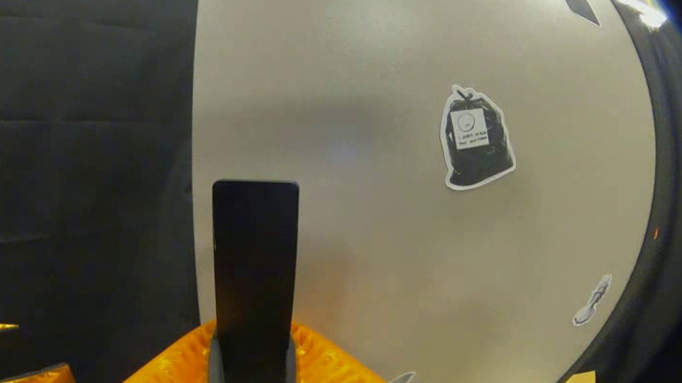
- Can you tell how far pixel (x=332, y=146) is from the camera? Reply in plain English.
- The camera is 154 millimetres from pixel (x=332, y=146).
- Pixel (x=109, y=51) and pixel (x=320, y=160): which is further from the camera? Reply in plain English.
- Pixel (x=109, y=51) is further away.
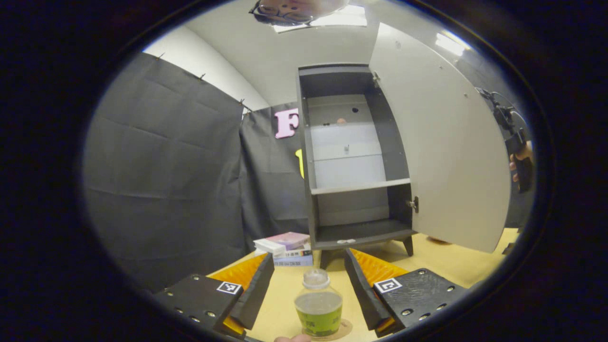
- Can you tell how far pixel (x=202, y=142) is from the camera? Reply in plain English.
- The camera is 909 millimetres from pixel (x=202, y=142).
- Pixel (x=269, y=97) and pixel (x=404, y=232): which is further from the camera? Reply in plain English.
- Pixel (x=269, y=97) is further away.
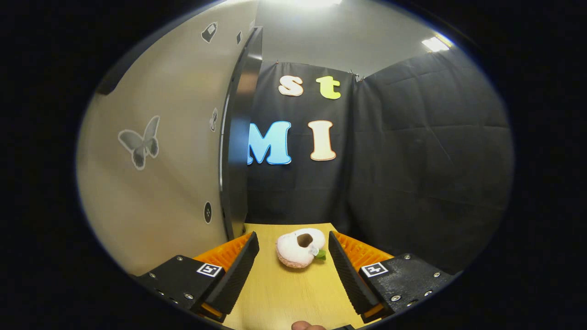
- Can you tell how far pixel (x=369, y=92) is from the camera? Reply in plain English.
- The camera is 858 millimetres from pixel (x=369, y=92).
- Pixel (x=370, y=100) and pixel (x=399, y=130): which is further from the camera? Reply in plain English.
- Pixel (x=370, y=100) is further away.
